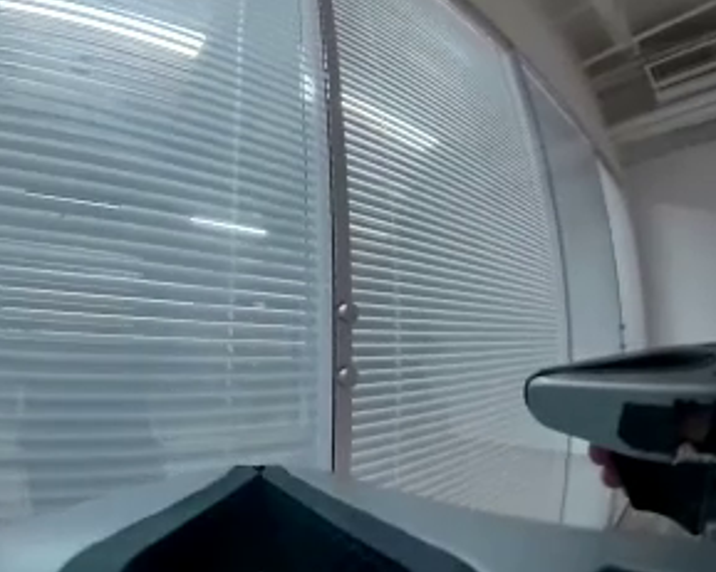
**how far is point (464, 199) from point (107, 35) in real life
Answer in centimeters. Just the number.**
78.1

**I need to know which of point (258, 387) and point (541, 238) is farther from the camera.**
point (541, 238)

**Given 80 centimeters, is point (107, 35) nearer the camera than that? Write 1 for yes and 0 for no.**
1

